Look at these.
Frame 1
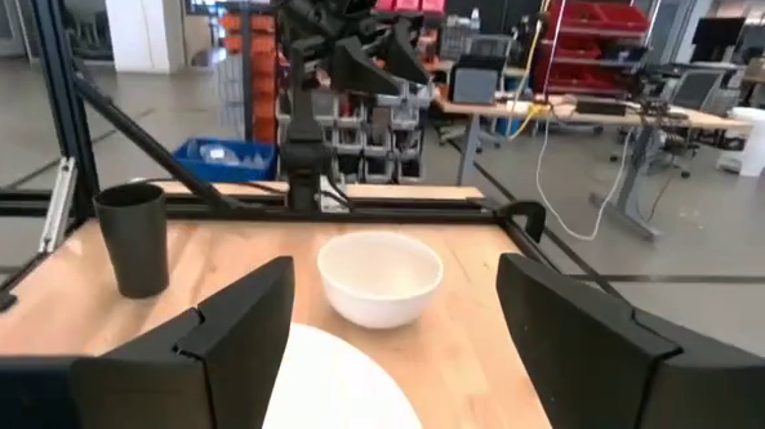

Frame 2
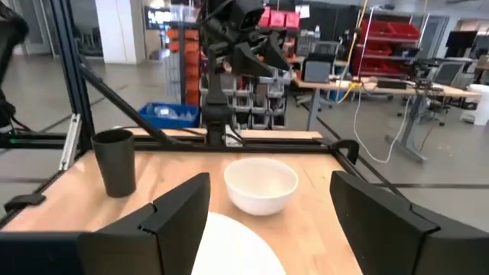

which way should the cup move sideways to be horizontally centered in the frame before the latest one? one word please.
Right
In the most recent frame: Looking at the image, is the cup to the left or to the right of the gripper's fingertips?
Left
